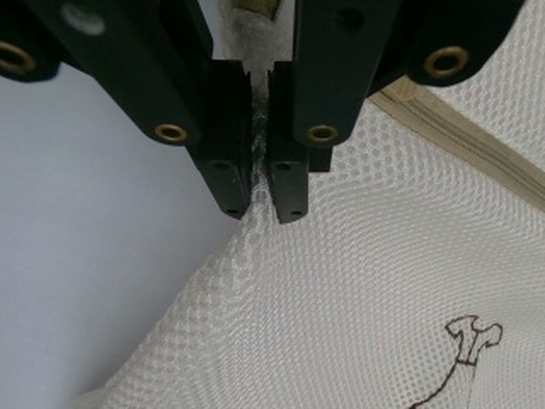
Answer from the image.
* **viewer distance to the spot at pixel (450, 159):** 0.149 m.
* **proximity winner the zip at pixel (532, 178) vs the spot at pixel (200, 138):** The spot at pixel (200, 138).
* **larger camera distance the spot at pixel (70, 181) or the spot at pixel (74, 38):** The spot at pixel (70, 181).
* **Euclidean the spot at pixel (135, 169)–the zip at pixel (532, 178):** 0.180 m.
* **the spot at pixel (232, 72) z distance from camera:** 0.081 m.
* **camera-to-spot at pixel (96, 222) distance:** 0.174 m.
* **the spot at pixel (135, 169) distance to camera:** 0.162 m.
